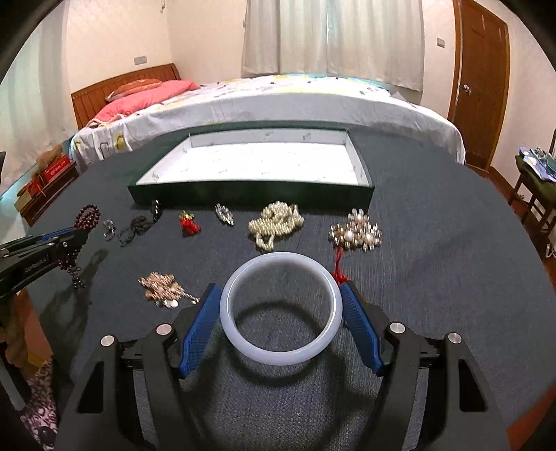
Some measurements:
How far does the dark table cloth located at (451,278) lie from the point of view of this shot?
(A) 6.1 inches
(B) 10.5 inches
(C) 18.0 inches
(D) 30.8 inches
A
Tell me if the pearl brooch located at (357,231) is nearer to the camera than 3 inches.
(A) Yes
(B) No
B
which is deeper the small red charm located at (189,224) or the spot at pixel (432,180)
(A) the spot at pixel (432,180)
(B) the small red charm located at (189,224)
A
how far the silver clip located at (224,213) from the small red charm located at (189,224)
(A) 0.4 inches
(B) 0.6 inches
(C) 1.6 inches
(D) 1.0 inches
C
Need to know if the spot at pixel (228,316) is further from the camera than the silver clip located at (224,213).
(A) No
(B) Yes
A
